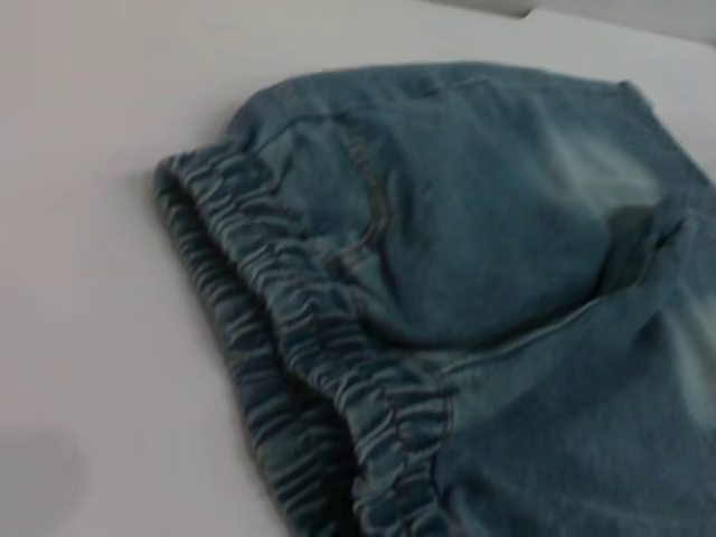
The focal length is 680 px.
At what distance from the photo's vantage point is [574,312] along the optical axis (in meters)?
0.346

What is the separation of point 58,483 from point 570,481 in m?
0.206

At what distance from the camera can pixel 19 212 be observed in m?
0.249

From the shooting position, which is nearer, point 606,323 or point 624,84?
point 606,323

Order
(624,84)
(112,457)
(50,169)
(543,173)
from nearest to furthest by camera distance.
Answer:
(112,457), (50,169), (543,173), (624,84)

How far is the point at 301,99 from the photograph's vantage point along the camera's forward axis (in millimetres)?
350

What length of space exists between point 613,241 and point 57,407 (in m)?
0.322

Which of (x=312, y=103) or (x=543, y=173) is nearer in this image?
(x=312, y=103)

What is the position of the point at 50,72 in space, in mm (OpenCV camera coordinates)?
(-128, -85, 294)

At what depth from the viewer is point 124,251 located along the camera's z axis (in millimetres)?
261

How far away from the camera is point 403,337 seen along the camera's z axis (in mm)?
284

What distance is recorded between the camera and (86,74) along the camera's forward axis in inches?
11.92

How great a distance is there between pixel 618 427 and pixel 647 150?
0.307m

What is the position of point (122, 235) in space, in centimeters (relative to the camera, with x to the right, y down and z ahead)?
(-8.8, -1.4, 26.4)

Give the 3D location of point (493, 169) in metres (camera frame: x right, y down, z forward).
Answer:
(0.087, -0.062, 0.414)

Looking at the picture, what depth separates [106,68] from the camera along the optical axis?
310mm

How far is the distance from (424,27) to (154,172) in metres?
0.283

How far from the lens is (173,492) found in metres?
0.218

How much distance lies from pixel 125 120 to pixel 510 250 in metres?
0.206

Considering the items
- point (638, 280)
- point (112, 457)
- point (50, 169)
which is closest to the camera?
point (112, 457)

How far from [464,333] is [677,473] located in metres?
0.130

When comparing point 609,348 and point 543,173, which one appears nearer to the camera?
point 609,348

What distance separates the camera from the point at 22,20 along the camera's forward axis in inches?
11.92
